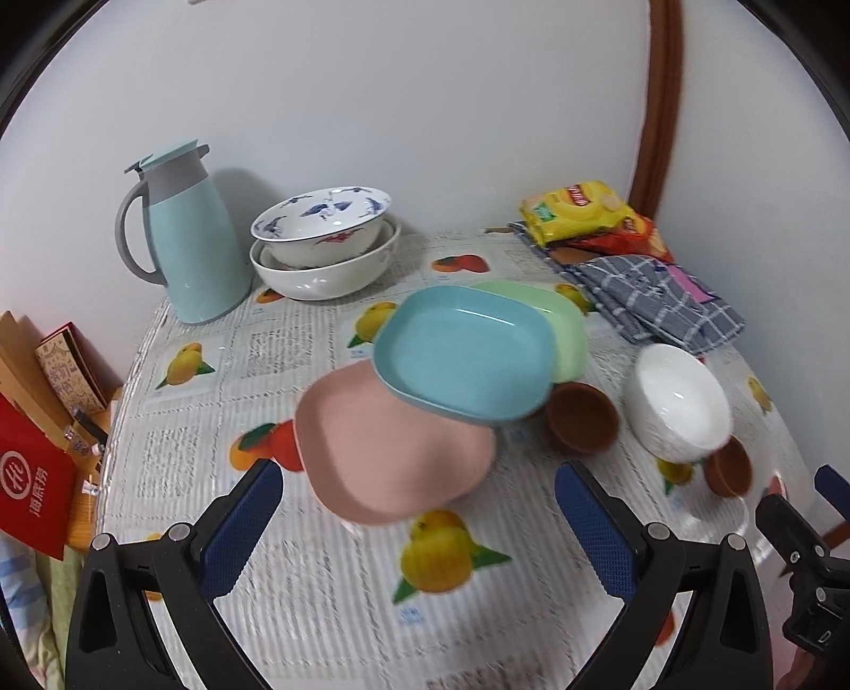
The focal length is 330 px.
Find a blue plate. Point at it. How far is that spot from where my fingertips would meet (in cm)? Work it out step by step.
Where the fingertips would meet: at (418, 454), depth ≈ 13.1 cm
Blue plate: at (461, 353), depth ≈ 28.1 cm
Ahead = object depth − fingertip depth = 28.1 − 13.1 = 15.0 cm
Right of the fingertips ≈ 3.7 cm
Down from the fingertips ≈ -4.9 cm
Total distance = √(ahead² + right² + down²) = √(15.0² + 3.7² + (-4.9)²) = 16.2 cm
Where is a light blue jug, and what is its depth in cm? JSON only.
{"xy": [205, 274], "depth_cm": 33.5}
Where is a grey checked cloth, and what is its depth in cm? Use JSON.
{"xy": [647, 298], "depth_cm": 31.5}
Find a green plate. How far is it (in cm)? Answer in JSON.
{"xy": [564, 317], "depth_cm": 33.9}
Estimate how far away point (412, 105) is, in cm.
36.9
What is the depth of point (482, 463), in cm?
22.7
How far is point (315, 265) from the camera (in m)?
0.34
